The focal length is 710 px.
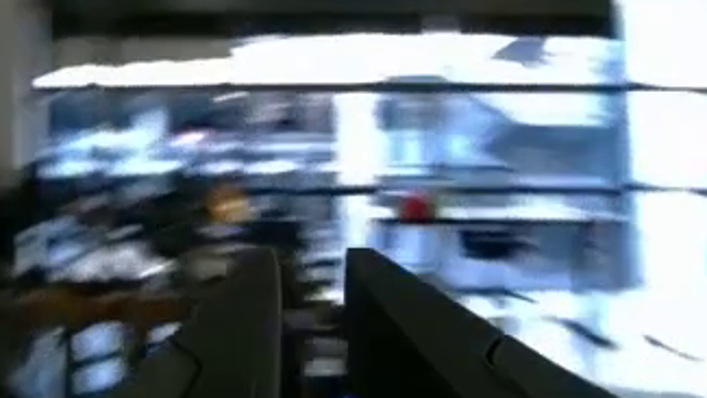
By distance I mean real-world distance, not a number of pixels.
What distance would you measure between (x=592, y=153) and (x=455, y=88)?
31.74 inches

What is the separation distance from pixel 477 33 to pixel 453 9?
183mm

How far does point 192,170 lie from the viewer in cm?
363.5

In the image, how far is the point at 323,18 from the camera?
3.811 m

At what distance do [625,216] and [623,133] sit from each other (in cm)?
44.0

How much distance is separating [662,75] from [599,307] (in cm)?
128.5

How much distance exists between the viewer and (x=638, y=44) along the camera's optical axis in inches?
157.04

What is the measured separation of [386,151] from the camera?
3815mm

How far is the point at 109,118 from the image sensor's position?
11.678 feet

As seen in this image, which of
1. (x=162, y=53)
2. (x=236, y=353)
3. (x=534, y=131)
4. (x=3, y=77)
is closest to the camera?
(x=236, y=353)

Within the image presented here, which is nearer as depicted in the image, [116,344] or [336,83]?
[116,344]

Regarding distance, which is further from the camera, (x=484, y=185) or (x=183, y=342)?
(x=484, y=185)

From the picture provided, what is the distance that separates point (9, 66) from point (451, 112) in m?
2.241

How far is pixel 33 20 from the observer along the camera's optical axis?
3.095 m

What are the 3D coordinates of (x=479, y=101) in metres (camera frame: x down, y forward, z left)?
(-0.528, 3.901, -0.660)

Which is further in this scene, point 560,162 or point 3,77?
point 560,162

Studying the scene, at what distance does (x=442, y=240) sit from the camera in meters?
3.835

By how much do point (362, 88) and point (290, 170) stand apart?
0.591 meters

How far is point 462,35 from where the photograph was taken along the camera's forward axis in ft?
12.818

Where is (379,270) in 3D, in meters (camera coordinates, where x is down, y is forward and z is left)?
(0.010, 0.098, -0.003)

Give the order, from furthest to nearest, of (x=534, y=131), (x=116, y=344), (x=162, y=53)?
(x=534, y=131) → (x=162, y=53) → (x=116, y=344)

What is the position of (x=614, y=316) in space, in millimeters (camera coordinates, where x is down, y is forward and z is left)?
(606, 3922, -1337)

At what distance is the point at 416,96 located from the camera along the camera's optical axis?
385.6 cm
